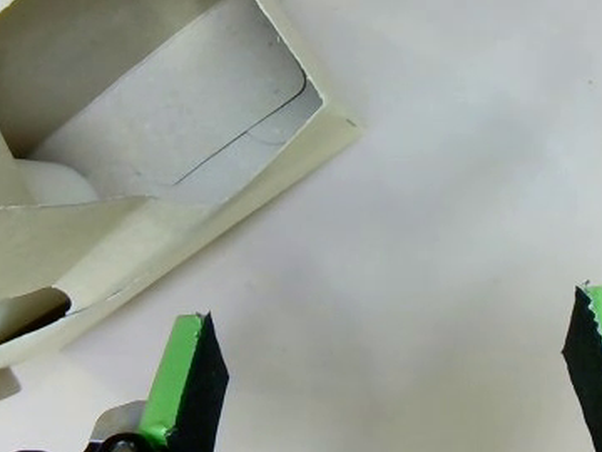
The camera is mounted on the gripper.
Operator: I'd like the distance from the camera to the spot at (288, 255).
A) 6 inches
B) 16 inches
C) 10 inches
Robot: C
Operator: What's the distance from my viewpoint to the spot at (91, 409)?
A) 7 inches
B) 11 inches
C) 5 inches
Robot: B
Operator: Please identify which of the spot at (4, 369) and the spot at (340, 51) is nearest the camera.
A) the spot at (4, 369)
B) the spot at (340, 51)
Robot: B
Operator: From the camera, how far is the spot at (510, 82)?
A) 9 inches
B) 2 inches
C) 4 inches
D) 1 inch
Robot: A
